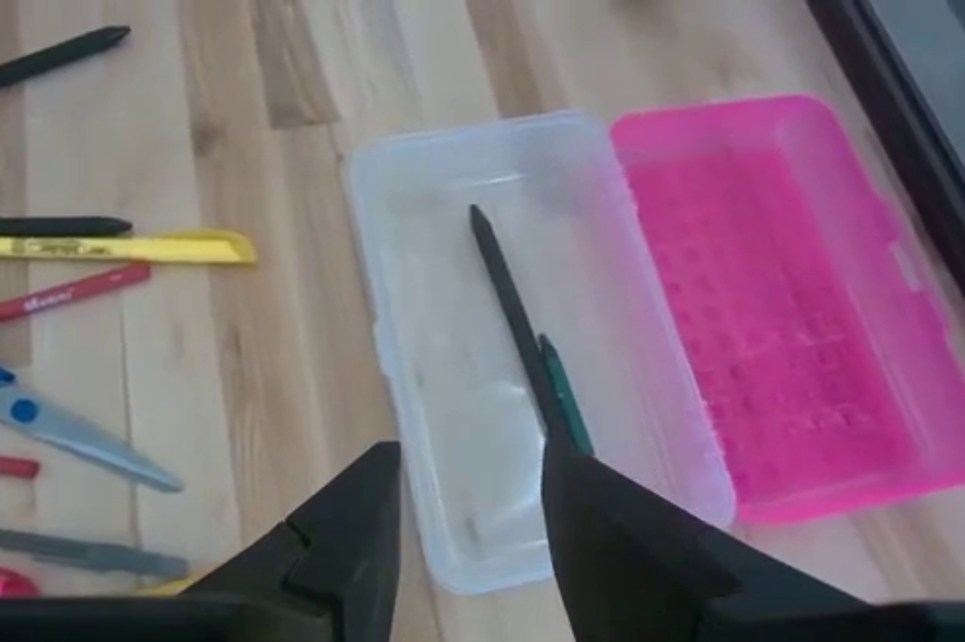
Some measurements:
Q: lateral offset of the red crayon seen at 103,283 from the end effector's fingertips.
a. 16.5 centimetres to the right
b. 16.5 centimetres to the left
b
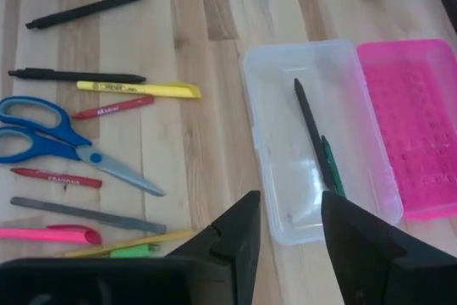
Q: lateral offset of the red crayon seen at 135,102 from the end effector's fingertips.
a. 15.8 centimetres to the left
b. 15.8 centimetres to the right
a
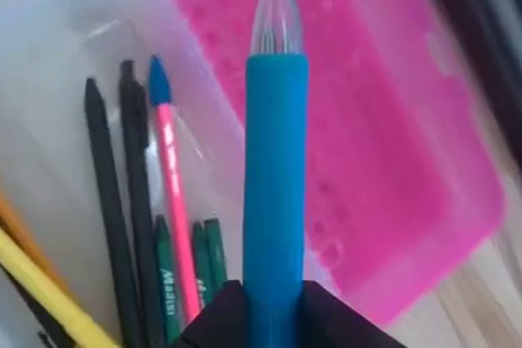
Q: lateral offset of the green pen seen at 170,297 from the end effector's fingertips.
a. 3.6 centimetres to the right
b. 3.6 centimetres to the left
b
